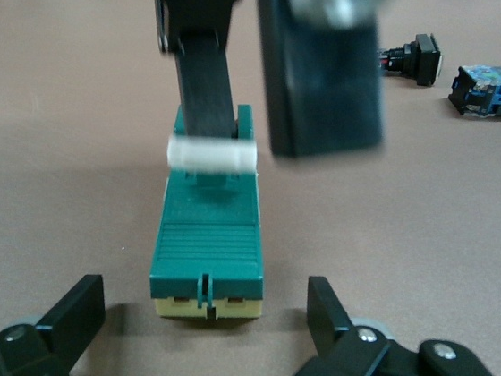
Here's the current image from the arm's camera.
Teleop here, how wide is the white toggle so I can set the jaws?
~1.6 cm.

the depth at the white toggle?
~15.2 cm.

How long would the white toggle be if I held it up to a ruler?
~4.1 cm.

